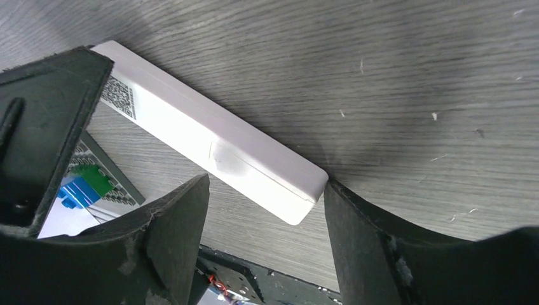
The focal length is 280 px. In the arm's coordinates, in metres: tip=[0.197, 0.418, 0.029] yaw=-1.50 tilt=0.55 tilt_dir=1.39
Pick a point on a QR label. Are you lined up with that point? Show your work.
QR label: at (117, 95)
Going straight down, the gripper lands at: (265, 184)
Gap right in the picture ≈ -0.093 m
Gap up in the picture ≈ 0.031 m
Picture right, in the arm's axes = (cos(yaw), sin(yaw)) = (cos(-1.50), sin(-1.50)) = (0.071, -0.997)
Picture up, in the arm's axes = (-sin(yaw), cos(yaw)) = (0.997, 0.071)
Move = gap right × picture right + gap up × picture up = -0.093 × (0.071, -0.997) + 0.031 × (0.997, 0.071) = (0.024, 0.095) m
Goal = tip + move = (0.197, 0.418) + (0.024, 0.095) = (0.221, 0.513) m
Length of the move = √(0.024² + 0.095²) = 0.098 m
Lined up (within 0.02 m)? 0.098 ≥ 0.02, so no
